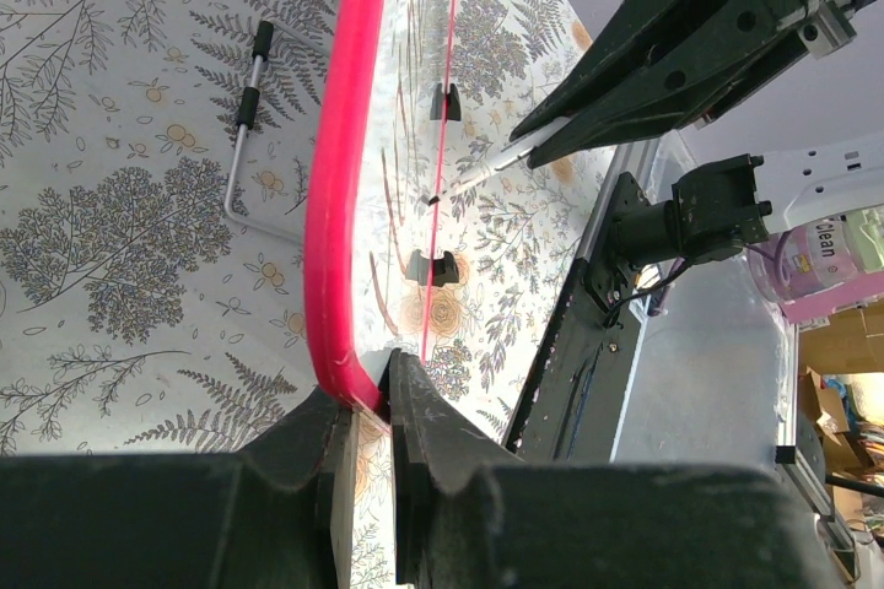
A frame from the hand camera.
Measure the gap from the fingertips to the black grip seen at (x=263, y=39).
roughly 28.8 cm

